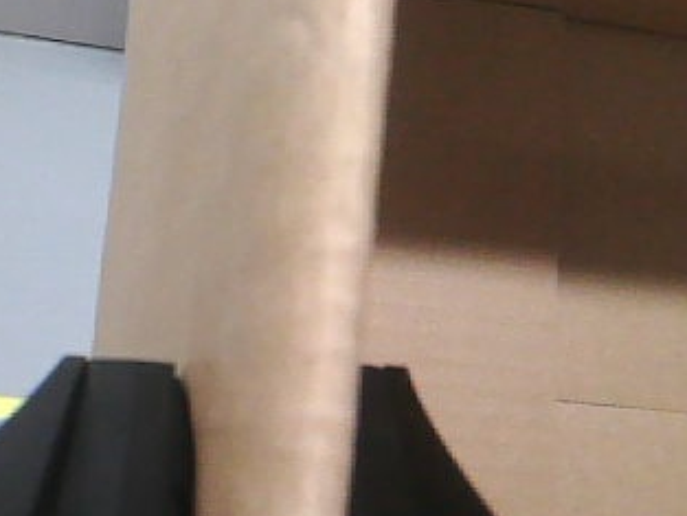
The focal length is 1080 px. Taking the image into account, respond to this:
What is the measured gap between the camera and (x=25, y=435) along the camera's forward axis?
0.09 meters

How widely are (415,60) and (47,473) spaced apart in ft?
0.97

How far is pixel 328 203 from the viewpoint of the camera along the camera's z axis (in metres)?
0.10

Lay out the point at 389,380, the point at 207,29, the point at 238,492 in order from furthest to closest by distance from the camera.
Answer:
the point at 207,29, the point at 389,380, the point at 238,492

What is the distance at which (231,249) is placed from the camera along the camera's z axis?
109 mm

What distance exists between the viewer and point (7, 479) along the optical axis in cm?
8.6

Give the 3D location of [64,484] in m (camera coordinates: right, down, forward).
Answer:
(-0.024, 0.019, 0.091)

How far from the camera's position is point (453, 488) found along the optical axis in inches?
3.76

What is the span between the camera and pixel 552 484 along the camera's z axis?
35.0cm

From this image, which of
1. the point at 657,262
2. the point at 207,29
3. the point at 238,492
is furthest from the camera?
the point at 657,262

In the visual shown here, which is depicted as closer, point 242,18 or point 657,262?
point 242,18

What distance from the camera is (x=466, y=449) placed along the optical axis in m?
0.36

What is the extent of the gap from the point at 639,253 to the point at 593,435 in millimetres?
62

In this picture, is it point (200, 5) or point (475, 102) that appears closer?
point (200, 5)

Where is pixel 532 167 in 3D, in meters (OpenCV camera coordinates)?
(0.062, -0.030, 0.367)

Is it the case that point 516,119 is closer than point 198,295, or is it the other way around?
point 198,295

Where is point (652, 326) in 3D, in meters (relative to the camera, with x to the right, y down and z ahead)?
(0.095, 0.020, 0.354)

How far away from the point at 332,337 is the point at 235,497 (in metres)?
0.01

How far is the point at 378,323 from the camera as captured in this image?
37.3cm

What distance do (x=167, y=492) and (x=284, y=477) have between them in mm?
12

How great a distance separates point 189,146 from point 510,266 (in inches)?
9.32

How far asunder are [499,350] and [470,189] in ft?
0.18

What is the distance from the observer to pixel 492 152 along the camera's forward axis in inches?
14.48
